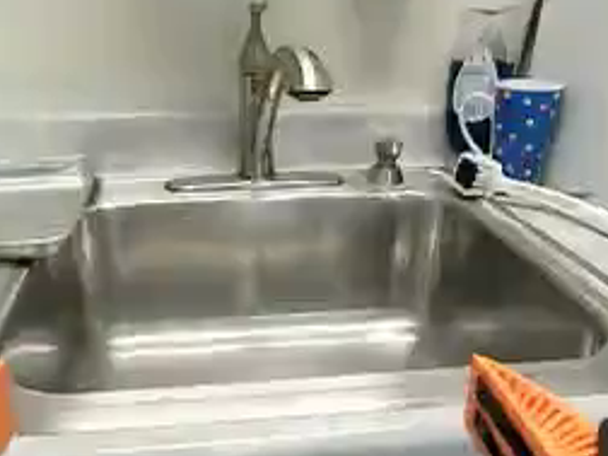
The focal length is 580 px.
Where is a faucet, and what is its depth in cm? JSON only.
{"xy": [256, 63], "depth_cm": 76.1}
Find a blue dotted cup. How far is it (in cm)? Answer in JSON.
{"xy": [527, 100], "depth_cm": 75.1}
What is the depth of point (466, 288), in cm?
74.7
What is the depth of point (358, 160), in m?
0.923
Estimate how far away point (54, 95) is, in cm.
85.9
